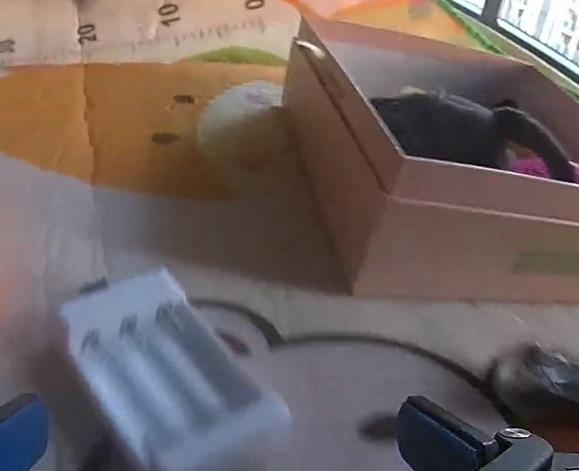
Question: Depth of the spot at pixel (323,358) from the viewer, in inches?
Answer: 8.2 inches.

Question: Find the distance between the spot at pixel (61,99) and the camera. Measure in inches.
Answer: 13.3 inches.

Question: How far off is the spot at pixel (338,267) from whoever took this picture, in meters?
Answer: 0.252 meters.

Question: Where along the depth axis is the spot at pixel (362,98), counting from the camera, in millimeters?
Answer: 237 millimeters.

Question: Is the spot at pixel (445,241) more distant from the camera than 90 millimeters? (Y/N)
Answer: Y.

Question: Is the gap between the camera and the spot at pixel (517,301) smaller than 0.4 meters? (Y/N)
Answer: Y.

